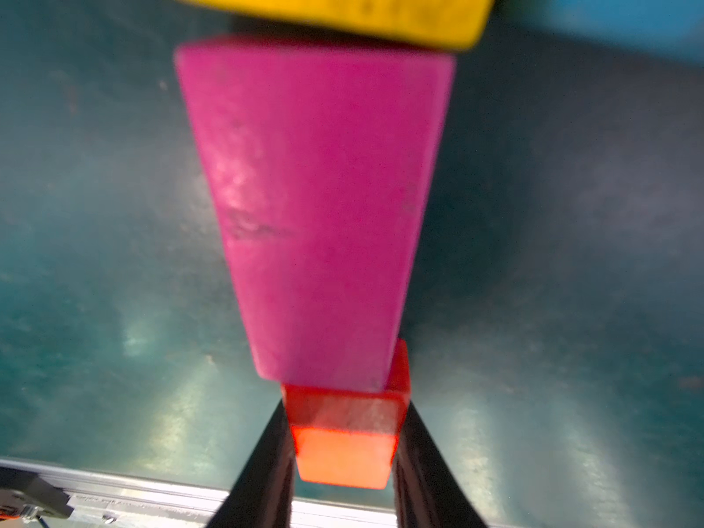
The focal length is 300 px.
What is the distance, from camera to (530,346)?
0.080 metres

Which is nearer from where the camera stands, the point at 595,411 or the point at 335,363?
the point at 335,363

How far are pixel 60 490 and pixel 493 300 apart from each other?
12.91 inches

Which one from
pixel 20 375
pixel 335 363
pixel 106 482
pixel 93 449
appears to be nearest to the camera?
pixel 335 363

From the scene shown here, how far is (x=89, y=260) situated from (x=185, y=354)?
0.122 feet

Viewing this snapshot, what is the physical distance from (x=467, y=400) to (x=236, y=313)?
0.247 feet

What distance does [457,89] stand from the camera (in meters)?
0.045

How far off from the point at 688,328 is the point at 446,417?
0.066 metres

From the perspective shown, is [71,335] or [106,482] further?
[106,482]

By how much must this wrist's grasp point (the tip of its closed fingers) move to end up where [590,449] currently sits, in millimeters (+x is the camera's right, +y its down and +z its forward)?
(88, 14, 15)

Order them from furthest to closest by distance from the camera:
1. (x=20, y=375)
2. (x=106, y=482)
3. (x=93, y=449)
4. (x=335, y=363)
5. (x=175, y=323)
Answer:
(x=106, y=482), (x=93, y=449), (x=20, y=375), (x=175, y=323), (x=335, y=363)

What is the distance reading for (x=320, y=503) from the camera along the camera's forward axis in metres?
0.177

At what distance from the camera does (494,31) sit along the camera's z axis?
4.1 cm

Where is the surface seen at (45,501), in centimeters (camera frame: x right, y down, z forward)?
(-22.5, 16.2, 21.1)

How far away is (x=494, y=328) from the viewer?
3.02 inches

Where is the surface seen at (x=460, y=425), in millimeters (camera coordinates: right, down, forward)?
(38, 52, 107)

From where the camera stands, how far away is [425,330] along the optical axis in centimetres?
7.9

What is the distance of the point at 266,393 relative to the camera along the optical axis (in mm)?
103

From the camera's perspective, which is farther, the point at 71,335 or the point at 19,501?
the point at 19,501

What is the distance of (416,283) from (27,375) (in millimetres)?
150

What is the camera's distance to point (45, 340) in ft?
0.306

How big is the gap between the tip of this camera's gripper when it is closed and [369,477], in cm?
2.0

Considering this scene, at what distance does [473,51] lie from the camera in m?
0.042

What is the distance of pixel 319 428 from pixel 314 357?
0.102ft

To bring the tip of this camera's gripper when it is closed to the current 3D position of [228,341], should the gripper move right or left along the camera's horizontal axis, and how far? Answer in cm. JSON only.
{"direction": "left", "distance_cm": 3.2}

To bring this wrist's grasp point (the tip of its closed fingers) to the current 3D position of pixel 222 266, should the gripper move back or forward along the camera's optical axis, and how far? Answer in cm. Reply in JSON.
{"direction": "back", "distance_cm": 2.8}

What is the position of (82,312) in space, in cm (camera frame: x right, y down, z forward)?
(-7.9, 1.3, 8.3)
